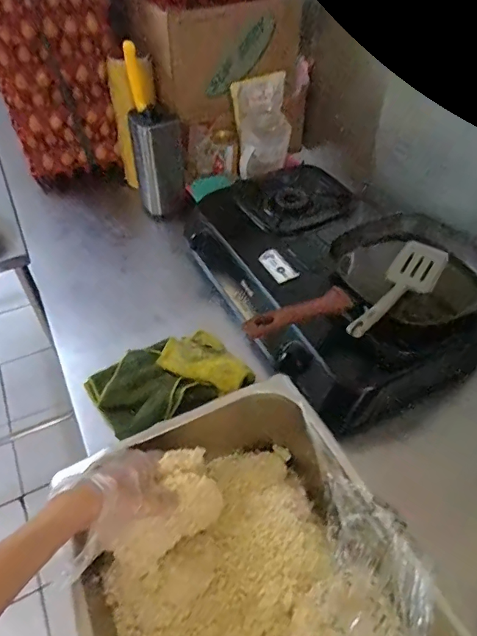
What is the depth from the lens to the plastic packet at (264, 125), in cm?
110.4
